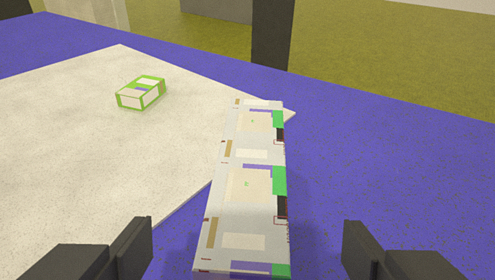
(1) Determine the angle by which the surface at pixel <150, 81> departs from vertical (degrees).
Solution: 90
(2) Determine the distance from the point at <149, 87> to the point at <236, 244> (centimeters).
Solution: 25.3
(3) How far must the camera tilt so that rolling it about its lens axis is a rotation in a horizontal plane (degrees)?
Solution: 53
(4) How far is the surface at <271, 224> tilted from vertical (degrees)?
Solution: 90
